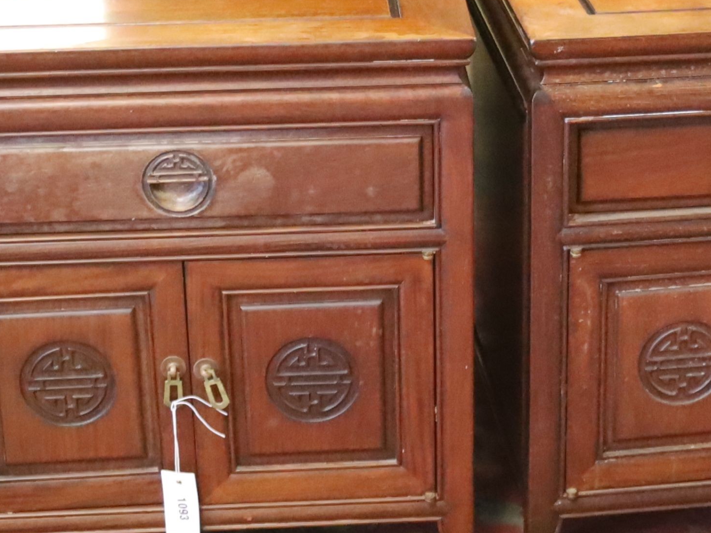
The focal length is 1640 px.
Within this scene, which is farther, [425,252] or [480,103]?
[480,103]

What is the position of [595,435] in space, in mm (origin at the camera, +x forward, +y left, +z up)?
(1794, -265, -187)

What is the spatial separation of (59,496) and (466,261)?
52 centimetres

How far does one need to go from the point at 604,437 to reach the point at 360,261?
13.7 inches

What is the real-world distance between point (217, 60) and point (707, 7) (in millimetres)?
505

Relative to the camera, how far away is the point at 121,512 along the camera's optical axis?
182cm

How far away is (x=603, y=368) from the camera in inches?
69.5

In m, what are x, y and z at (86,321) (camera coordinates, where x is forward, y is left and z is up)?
(1.73, 0.28, -0.06)

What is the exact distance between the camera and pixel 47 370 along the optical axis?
175 centimetres

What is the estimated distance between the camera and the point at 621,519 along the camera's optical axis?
199 centimetres

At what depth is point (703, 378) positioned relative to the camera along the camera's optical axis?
5.87 feet

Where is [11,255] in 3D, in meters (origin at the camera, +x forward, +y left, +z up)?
(1.68, 0.34, 0.01)

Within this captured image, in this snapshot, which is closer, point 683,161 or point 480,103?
point 683,161

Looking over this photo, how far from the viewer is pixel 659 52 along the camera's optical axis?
162 centimetres

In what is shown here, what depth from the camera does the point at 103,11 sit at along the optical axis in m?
1.68

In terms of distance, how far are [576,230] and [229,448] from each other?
446 millimetres

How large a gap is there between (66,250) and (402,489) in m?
0.45

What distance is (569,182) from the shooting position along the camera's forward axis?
5.47 feet

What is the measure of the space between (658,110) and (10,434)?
2.52ft

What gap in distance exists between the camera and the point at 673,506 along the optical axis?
1832mm
